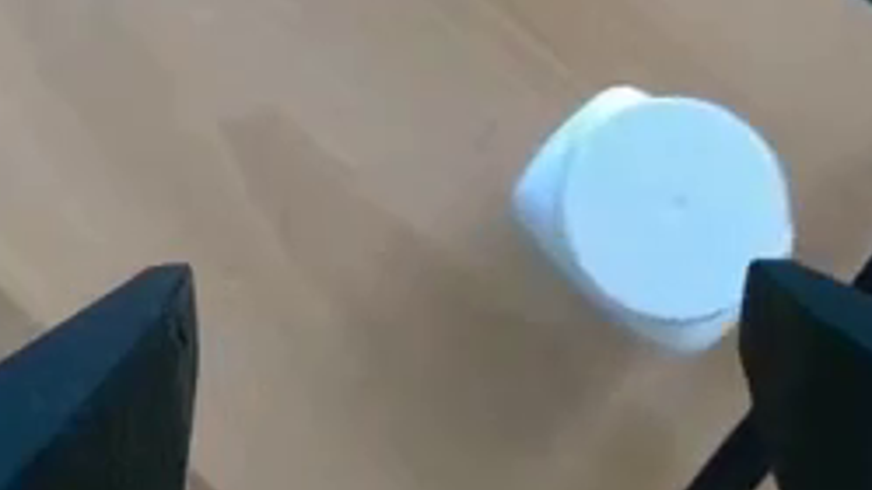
1. Quick check: width of the white lid at (674, 194), in cm?
3.9
